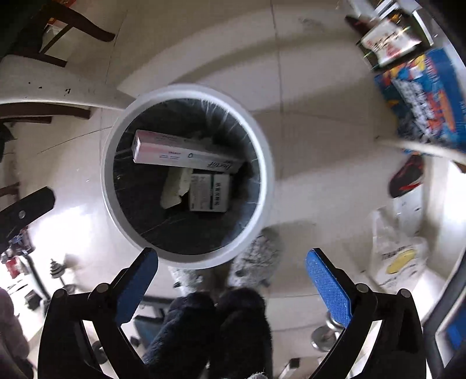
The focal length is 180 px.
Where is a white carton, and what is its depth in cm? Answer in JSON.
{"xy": [153, 147], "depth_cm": 22.3}
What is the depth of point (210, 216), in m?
0.347
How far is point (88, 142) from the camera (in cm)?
48.0
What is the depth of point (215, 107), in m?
0.206
